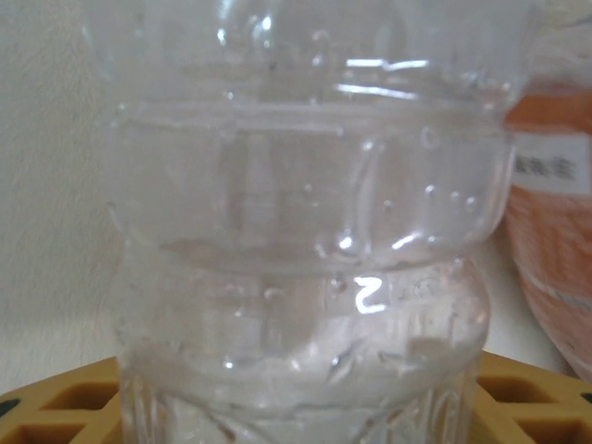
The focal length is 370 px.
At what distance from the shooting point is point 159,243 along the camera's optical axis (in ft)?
0.343

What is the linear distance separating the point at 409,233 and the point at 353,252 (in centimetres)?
2.1

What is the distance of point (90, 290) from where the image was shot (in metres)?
0.105

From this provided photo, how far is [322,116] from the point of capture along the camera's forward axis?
10.4 cm

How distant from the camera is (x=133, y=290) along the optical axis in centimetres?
10.5

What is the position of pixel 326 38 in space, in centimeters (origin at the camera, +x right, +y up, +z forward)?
(0.9, 5.1, 10.1)

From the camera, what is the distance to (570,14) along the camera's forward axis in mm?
112

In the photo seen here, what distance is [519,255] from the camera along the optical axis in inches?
3.98

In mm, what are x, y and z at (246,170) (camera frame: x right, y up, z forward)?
(-14, 14, 101)

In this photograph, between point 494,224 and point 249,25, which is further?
point 494,224

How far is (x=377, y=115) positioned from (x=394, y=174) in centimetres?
1.8

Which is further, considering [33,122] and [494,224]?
[494,224]

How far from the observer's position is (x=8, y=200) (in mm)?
96

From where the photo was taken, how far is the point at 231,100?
0.101 m

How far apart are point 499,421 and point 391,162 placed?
0.239ft

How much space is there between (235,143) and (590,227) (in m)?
0.085

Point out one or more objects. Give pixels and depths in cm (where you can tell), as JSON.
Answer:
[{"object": "clear ribbed bottle", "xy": [304, 279]}, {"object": "orange-and-white label", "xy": [553, 185], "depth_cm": 7.6}]
